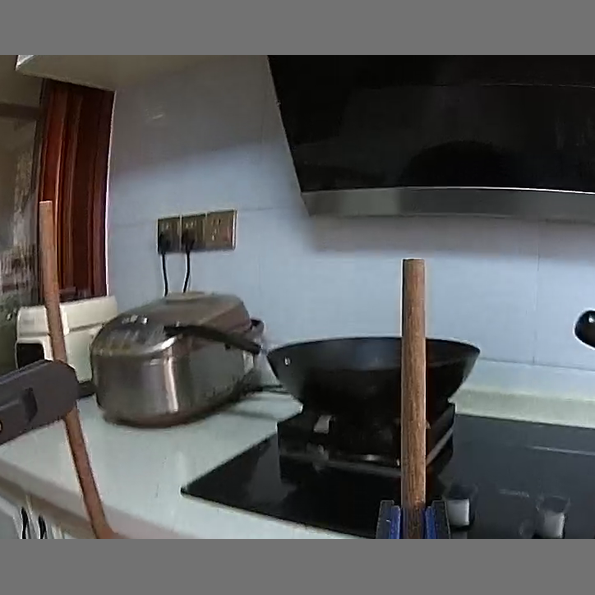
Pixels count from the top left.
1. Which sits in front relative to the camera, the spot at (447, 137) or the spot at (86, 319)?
spot at (447, 137)
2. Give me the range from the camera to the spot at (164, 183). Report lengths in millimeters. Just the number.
1304
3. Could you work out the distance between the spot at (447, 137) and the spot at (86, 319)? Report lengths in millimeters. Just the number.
858
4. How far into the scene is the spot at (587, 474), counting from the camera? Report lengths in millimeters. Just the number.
570
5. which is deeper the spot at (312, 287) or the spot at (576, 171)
spot at (312, 287)
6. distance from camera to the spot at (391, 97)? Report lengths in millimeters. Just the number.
775
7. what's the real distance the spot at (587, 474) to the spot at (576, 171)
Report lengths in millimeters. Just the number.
466
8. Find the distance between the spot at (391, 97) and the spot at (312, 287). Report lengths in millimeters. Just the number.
455
